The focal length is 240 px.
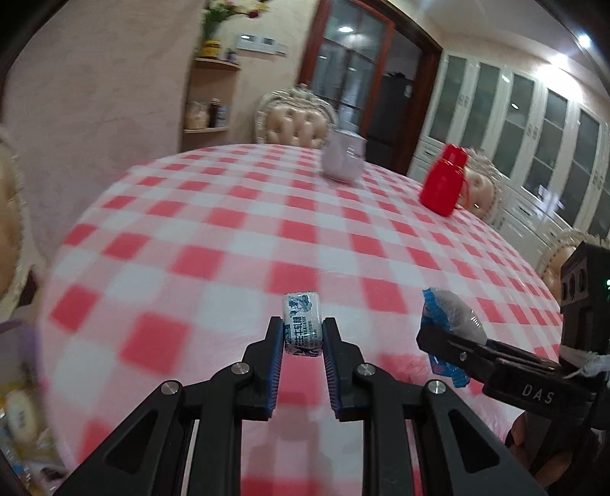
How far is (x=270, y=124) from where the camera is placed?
3.954ft

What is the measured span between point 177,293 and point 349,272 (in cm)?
20.0

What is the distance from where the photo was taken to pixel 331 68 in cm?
130.8

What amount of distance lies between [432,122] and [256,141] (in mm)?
1788

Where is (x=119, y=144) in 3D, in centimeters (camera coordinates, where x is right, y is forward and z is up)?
(-74.5, 65.5, 49.3)

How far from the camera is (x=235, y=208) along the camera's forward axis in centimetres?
36.6

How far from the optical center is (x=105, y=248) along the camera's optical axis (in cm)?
22.2

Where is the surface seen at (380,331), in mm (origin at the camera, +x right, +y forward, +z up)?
(80, 221, -68)

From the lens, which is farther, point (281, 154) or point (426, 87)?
point (426, 87)

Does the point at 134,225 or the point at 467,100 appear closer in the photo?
the point at 134,225

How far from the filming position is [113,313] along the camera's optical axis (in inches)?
6.39

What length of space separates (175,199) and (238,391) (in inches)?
14.93

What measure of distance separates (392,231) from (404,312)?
21.9cm

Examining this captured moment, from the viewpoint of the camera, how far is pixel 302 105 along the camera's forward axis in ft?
4.000

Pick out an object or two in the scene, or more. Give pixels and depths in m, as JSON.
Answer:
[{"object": "red bottle", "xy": [443, 179], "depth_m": 0.586}, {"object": "pale pouch-like container", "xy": [342, 158], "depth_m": 0.560}, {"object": "red-and-white checked tablecloth", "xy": [236, 236], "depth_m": 0.302}, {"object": "small white-and-blue wrapped candy", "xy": [302, 324], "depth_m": 0.106}]

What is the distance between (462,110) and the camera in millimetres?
1441

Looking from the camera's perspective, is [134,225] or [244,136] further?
[244,136]

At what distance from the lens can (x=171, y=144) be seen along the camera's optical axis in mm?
803
